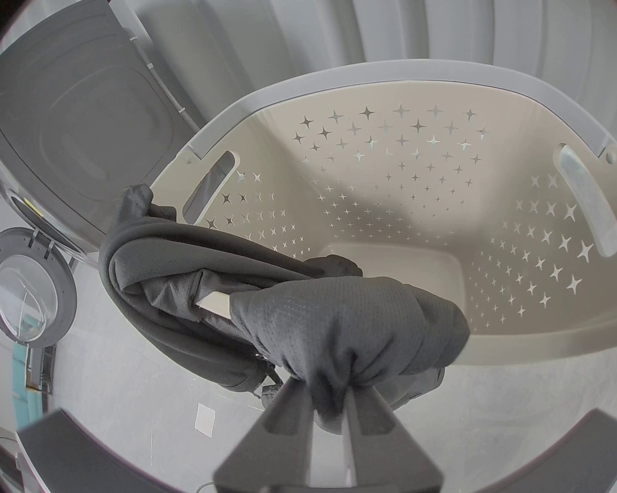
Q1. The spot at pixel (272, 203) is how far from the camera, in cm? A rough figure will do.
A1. Somewhere near 31 centimetres.

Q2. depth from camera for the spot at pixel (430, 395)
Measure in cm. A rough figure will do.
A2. Approximately 24 centimetres.

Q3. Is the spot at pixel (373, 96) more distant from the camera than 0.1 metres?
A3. yes

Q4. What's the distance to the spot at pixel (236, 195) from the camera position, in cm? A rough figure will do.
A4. Approximately 25 centimetres.

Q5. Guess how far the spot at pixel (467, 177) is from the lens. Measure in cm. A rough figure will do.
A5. Its depth is about 21 centimetres.

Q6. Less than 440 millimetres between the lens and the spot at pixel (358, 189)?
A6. yes

